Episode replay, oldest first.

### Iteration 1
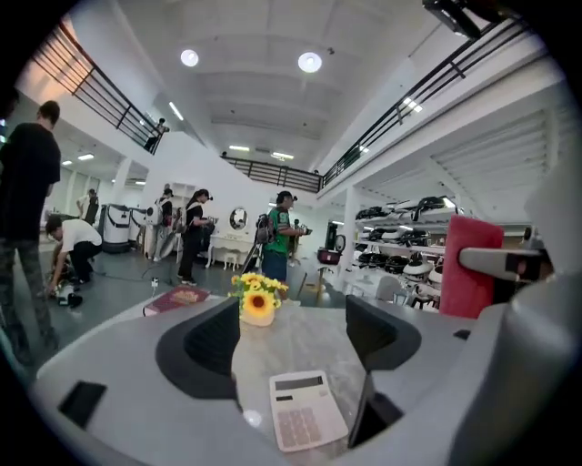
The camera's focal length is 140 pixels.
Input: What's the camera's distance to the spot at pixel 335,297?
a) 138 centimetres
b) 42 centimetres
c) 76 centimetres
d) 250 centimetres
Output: d
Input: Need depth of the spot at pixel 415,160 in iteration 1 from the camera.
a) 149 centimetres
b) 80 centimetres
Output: a
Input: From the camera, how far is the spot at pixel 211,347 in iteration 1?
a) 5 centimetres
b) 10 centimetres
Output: a

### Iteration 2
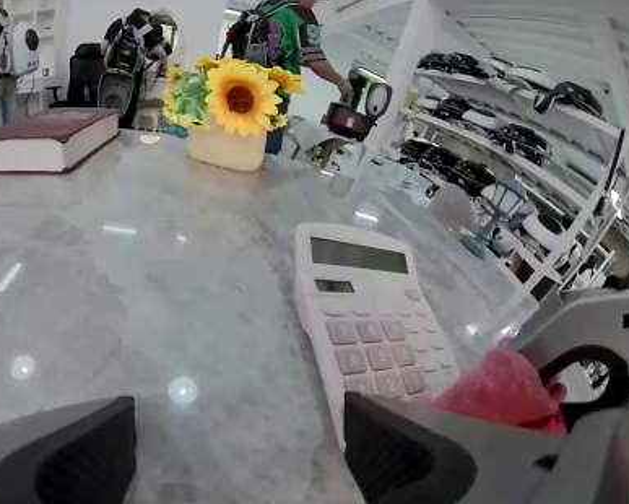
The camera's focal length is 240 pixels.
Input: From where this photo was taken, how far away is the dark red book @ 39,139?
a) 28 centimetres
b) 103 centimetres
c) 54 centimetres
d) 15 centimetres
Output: d
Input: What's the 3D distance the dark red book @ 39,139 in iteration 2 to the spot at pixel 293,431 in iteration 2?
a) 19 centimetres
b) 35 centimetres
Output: b
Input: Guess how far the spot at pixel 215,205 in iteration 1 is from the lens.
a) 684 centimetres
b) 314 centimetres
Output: b

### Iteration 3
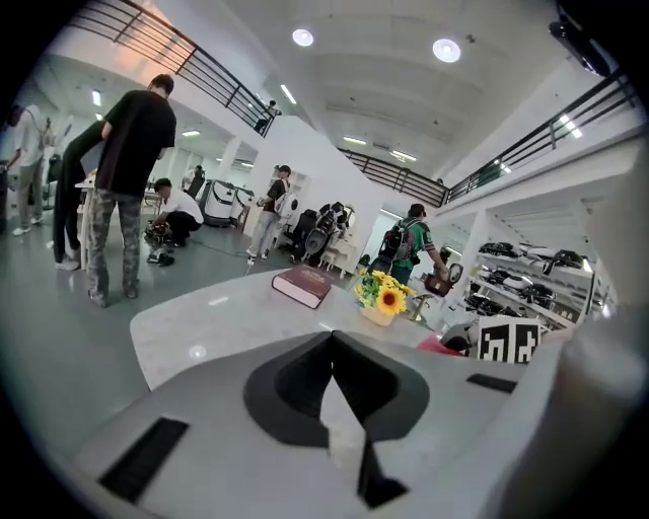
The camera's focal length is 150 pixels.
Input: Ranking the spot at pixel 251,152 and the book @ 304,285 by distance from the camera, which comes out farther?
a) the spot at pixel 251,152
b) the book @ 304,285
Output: a
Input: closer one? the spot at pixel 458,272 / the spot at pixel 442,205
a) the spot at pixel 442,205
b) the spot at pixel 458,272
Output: b
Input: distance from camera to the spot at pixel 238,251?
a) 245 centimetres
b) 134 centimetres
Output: a
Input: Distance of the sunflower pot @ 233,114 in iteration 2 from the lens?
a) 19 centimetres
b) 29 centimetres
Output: b
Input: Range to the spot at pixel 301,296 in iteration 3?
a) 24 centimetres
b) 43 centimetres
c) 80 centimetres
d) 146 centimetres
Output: b
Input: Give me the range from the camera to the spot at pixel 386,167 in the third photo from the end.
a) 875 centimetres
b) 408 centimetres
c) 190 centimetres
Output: c
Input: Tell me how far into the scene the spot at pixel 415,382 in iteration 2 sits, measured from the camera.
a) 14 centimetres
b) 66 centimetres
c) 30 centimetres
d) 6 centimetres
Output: a
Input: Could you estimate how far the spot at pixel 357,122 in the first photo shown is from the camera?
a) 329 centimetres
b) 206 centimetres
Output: a
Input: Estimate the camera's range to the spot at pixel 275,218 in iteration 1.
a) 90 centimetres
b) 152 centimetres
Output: b
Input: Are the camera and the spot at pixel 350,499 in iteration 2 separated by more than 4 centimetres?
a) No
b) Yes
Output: b
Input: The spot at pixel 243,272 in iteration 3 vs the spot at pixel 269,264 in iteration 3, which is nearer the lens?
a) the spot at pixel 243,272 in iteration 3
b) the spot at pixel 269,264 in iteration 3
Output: a
